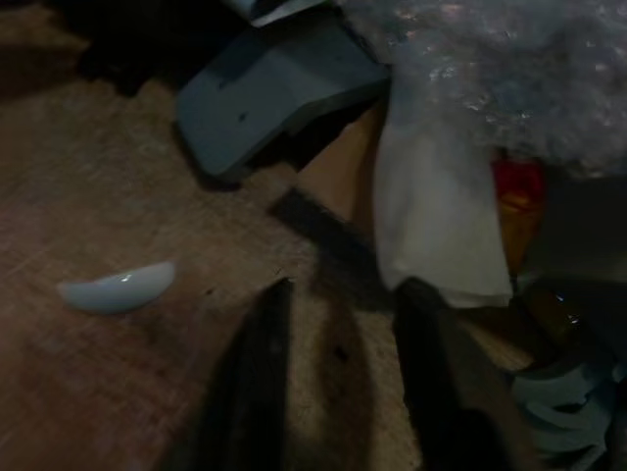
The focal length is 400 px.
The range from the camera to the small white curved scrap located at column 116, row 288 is 13.0 cm.
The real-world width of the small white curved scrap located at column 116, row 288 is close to 1.3 cm.
